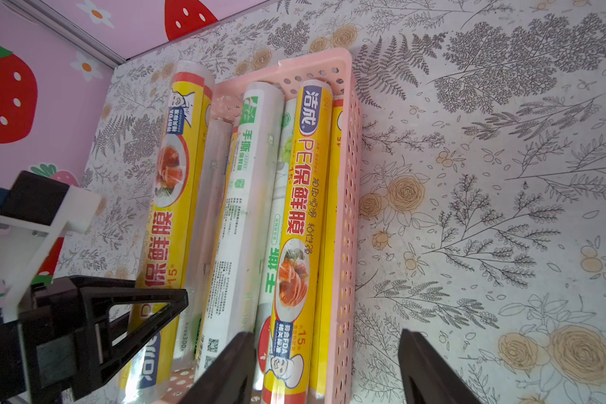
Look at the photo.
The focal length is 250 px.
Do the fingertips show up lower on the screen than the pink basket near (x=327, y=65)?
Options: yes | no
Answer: yes
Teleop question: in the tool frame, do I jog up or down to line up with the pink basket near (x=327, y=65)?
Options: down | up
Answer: up
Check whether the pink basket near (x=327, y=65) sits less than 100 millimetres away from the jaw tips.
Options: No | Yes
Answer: No
